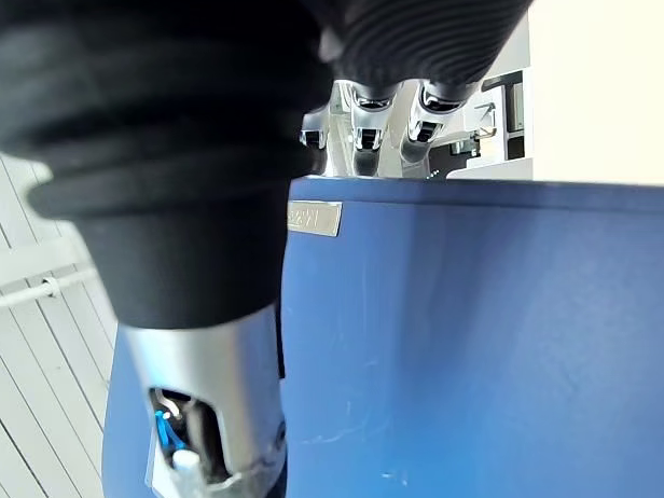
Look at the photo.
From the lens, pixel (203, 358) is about 2.3 inches away.
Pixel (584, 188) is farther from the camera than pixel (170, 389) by 2.1 inches.
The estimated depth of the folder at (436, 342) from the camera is 4.9 inches.
